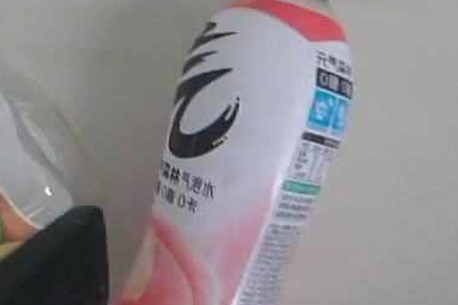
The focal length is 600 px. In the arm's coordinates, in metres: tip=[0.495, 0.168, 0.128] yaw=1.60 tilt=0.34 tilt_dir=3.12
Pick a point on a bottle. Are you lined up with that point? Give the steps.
Bottle: at (263, 95)
Going straight down, the gripper lands at: (281, 178)
Gap right in the image ≈ -0.007 m
Gap up in the image ≈ 0.028 m
Image right, in the arm's axes = (cos(yaw), sin(yaw)) = (cos(1.60), sin(1.60)) = (-0.029, 1.000)
Image up, in the arm's axes = (-sin(yaw), cos(yaw)) = (-1.000, -0.029)
Move = gap right × image right + gap up × image up = -0.007 × (-0.029, 1.000) + 0.028 × (-1.000, -0.029) = (-0.028, -0.008) m
Target = tip + move = (0.495, 0.168) + (-0.028, -0.008) = (0.467, 0.160) m
Length of the move = √((-0.028)² + (-0.008)²) = 0.029 m
Lined up (within 0.02 m)? 0.029 ≥ 0.02, so no
